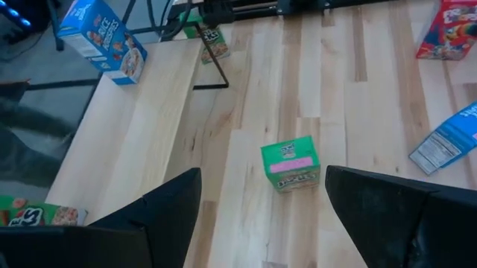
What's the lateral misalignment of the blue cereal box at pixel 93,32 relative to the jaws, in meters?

Left: 0.219 meters

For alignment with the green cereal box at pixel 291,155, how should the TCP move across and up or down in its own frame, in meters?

Right: 0.056 meters / down: 0.079 meters

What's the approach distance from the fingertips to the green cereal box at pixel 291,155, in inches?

7.7 inches

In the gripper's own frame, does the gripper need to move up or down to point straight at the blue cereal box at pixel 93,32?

Up

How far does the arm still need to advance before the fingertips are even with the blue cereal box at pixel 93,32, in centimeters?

26.9 centimeters

